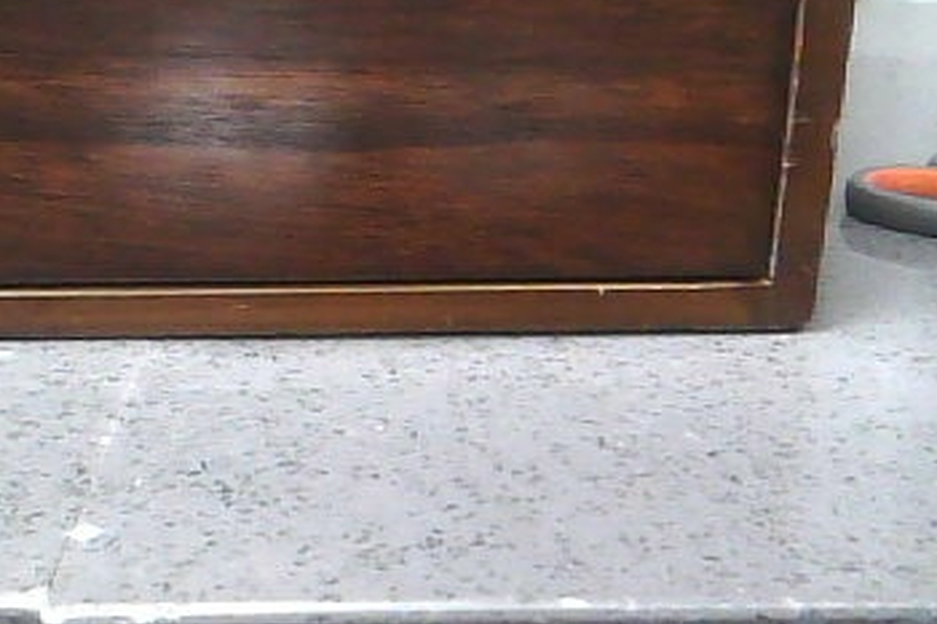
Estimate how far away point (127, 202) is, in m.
0.33
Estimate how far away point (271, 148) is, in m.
0.33
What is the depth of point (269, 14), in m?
0.32
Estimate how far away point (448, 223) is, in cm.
33.7
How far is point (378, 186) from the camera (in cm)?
33.4
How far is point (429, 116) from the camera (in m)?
0.33
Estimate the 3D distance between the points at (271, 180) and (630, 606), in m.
0.15
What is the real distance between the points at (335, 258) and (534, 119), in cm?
6.2
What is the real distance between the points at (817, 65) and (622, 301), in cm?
7.4
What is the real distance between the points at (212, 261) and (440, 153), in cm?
6.5
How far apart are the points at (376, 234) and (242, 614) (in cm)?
13.0
